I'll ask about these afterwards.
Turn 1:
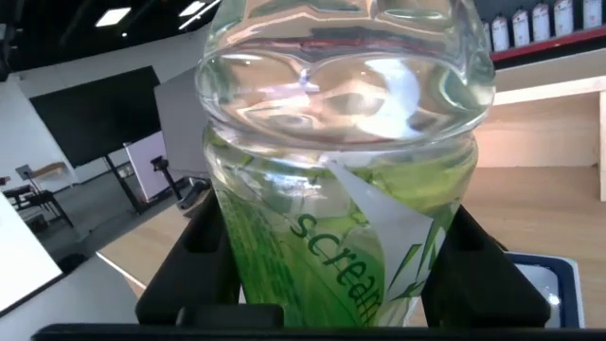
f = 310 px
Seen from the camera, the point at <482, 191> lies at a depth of forty-nine centimetres.
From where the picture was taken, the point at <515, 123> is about forty-nine centimetres away.
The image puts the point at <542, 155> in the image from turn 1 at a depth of forty-nine centimetres.
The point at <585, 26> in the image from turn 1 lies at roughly one hundred thirty-six centimetres from the camera.
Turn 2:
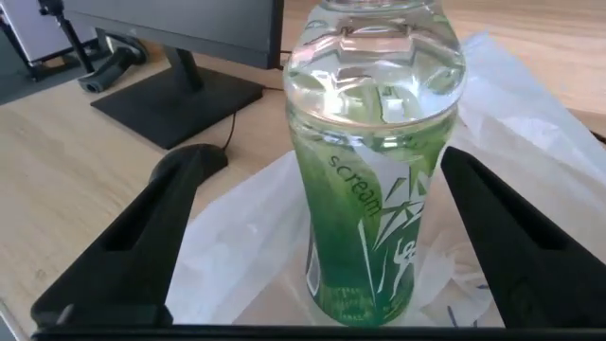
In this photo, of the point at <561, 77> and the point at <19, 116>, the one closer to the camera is the point at <561, 77>.
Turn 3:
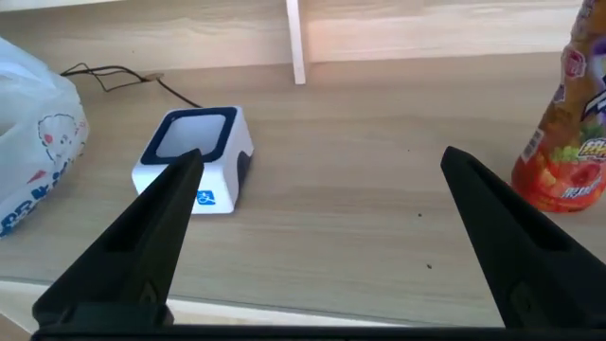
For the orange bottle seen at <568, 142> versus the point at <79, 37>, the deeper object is the point at <79, 37>.
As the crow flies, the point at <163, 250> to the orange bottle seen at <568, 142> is twenty-nine centimetres.
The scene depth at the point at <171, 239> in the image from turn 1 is seventy-nine centimetres.
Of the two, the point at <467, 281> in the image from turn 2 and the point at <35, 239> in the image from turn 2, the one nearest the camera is the point at <467, 281> in the image from turn 2.
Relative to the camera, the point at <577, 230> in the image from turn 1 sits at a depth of thirty-six centimetres.
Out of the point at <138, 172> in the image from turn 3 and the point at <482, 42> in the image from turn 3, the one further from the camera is the point at <482, 42> in the image from turn 3.
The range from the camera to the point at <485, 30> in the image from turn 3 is forty-six centimetres.
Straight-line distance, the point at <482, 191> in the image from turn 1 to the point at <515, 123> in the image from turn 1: twelve centimetres.
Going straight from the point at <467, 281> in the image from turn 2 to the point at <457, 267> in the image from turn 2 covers one centimetre.
